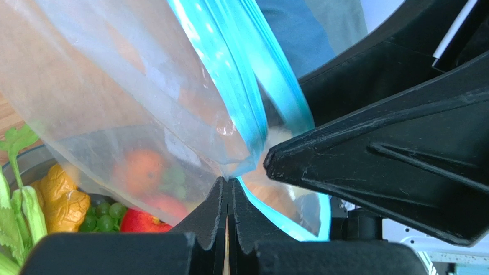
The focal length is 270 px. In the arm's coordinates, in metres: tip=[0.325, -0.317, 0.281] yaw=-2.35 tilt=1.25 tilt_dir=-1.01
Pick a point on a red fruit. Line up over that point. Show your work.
Red fruit: at (139, 222)
Where the gripper would land: (227, 185)
Error right in the picture ~ 0.001 m
Error up in the picture ~ -0.014 m
Picture right, in the arm's axes = (cos(yaw), sin(yaw)) = (cos(-2.35), sin(-2.35)) = (-0.703, -0.711)
Picture up, in the arm's axes = (-sin(yaw), cos(yaw)) = (0.711, -0.703)
Move = error right * picture right + error up * picture up = 0.001 * (-0.703, -0.711) + (-0.014) * (0.711, -0.703) = (-0.011, 0.009) m
Goal = tip + move = (0.325, -0.317) + (-0.011, 0.009) = (0.314, -0.308) m
Length of the move = sqrt((-0.011)**2 + 0.009**2) = 0.014 m
Lined up to begin with (within 0.02 m)? 0.014 < 0.02, so yes
